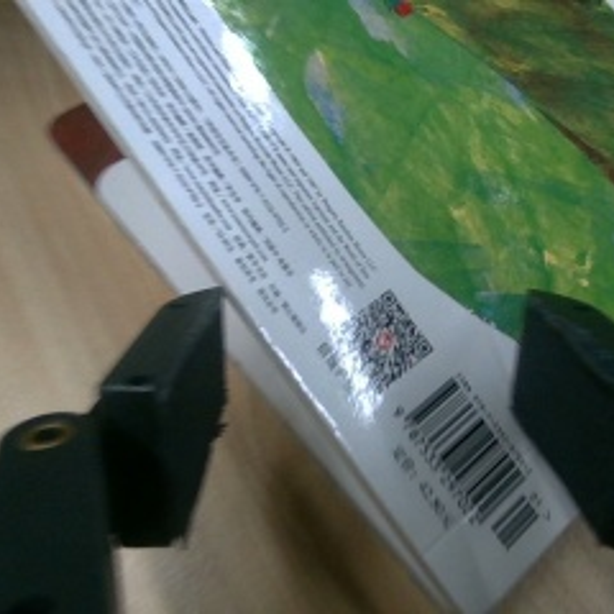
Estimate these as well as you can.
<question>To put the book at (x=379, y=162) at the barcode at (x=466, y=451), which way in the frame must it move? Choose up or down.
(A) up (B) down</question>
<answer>(B) down</answer>
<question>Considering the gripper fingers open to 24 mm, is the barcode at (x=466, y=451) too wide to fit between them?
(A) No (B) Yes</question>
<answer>(A) No</answer>
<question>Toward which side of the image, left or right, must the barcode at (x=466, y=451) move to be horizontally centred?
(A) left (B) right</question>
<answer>(A) left</answer>
